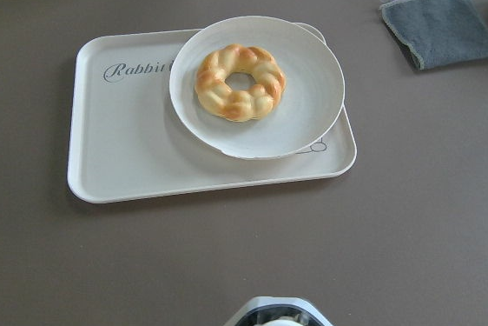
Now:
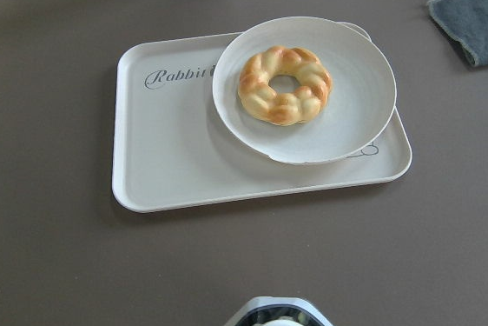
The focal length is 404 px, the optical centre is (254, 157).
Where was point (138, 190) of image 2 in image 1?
[93, 182]
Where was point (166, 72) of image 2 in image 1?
[125, 66]
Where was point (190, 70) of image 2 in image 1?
[149, 65]
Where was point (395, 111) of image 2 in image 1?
[343, 110]
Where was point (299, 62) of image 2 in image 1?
[255, 60]
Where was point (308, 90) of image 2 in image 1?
[262, 88]
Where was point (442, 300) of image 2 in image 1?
[377, 287]
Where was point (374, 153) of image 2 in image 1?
[322, 149]
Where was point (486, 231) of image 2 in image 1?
[421, 224]
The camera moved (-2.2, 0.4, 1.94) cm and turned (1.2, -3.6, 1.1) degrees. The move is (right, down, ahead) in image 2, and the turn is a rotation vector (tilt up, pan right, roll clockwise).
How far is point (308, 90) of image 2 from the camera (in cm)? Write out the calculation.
Same point in image 1: (262, 88)
Lens distortion: small
Corrected for the turn = (262, 88) rotated by (-1.2, 3.6, -1.1) degrees = (286, 96)
Shift in x = 286 - 308 = -22 px
Pixels from centre = 286 - 254 = 32 px
Depth = (focal length × move right - pixels from centre × move ahead) / shift = (404 × (-2.2) - 32 × 1.94) / (-22) = (-888.8 - 62.08) / (-22) = -950.88 / (-22) = 43.2 cm
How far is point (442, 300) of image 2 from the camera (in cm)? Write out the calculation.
Same point in image 1: (377, 287)
Lens distortion: small
Corrected for the turn = (377, 287) rotated by (-1.2, 3.6, -1.1) degrees = (409, 297)
Shift in x = 409 - 442 = -33 px
Pixels from centre = 409 - 254 = 155 px
Depth = (focal length × move right - pixels from centre × move ahead) / shift = (404 × (-2.2) - 155 × 1.94) / (-33) = (-888.8 - 300.7) / (-33) = -1189.5 / (-33) = 36.0 cm
